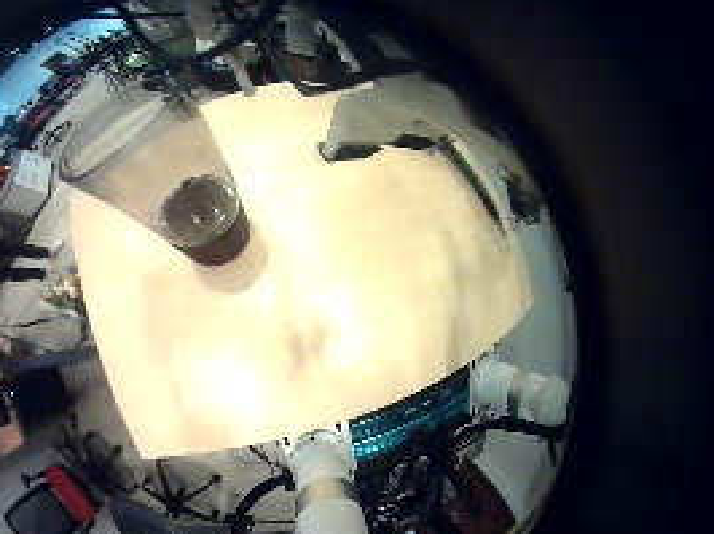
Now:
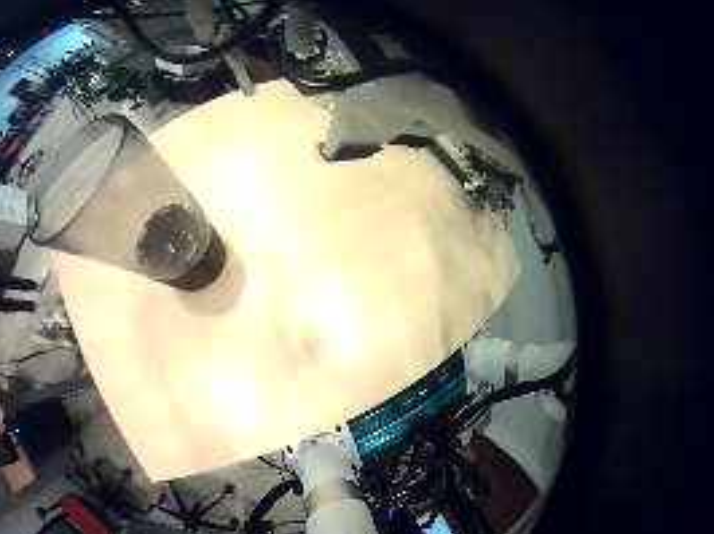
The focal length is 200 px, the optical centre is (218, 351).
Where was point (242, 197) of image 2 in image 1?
[271, 183]
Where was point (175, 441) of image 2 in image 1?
[171, 419]
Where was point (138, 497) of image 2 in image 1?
[123, 476]
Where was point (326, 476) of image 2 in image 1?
[322, 473]
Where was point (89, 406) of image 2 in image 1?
[88, 378]
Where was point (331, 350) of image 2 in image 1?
[341, 346]
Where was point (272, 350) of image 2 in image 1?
[282, 338]
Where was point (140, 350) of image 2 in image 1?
[148, 323]
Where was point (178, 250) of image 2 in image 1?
[202, 221]
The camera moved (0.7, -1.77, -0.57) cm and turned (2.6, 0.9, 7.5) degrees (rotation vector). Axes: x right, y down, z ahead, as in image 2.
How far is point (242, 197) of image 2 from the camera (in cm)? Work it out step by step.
Same point in image 1: (271, 183)
Lens distortion: too large to triangulate
Depth by eye ~ 29.9 cm
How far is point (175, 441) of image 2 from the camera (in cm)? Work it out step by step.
Same point in image 1: (171, 419)
Lens distortion: small
Without the rotation = (171, 419) rotated by (-2.6, -0.9, -7.5) degrees = (177, 435)
Parallax in y = 435 - 441 = -6 px, too small to triangulate
Depth by eye ~ 39.4 cm
